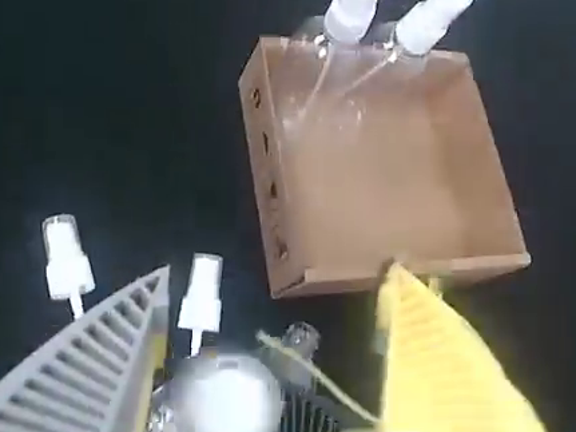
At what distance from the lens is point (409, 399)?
9.3 cm

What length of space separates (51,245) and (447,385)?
0.937 feet

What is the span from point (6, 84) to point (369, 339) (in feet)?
0.893

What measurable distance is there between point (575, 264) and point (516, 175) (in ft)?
0.247

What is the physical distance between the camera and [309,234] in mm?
392

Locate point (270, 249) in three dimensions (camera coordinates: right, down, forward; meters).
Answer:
(-0.011, 0.021, 0.377)

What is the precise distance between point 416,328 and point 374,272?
25.7 centimetres

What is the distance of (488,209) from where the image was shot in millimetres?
423

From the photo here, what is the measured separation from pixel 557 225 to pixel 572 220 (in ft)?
0.050

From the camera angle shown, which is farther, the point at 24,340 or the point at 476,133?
the point at 476,133

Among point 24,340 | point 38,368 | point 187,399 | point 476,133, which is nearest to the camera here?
point 38,368

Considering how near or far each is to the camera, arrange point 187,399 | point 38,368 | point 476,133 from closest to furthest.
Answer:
point 38,368, point 187,399, point 476,133

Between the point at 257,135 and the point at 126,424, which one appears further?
the point at 257,135

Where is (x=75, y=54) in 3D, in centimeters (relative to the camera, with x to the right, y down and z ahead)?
(-13.7, -10.4, 37.9)

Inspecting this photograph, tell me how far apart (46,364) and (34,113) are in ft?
0.987

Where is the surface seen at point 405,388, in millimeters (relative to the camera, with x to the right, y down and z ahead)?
(18, 26, 96)

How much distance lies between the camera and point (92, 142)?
0.362 m

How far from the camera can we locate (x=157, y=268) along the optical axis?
1.159 feet

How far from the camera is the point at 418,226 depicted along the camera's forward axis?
42.3 cm

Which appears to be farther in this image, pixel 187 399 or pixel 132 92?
pixel 132 92

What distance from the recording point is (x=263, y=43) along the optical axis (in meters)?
0.361

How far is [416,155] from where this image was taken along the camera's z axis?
442mm

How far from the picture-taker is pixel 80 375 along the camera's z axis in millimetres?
92
